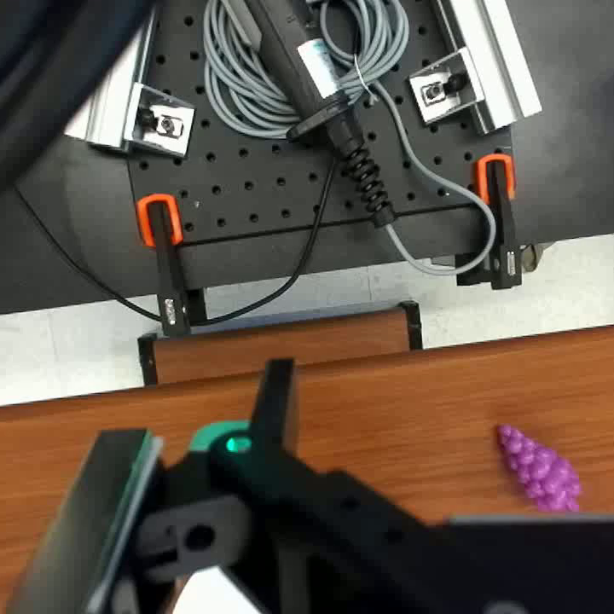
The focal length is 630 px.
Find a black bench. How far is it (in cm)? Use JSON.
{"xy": [599, 153], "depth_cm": 53.1}
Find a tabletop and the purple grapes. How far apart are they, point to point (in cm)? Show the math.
Tabletop: at (396, 418), depth ≈ 48.7 cm
Purple grapes: at (539, 469), depth ≈ 48.5 cm
Offset in the image plane ≈ 11.8 cm
Depth offset = 48.7 - 48.5 = 0.2 cm
Straight-line distance = √(offset in the image plane² + depth offset²) = √(11.8² + 0.2²) = 11.8 cm
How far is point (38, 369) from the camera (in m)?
1.290
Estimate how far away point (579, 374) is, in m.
0.503
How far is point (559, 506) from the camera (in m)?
0.490
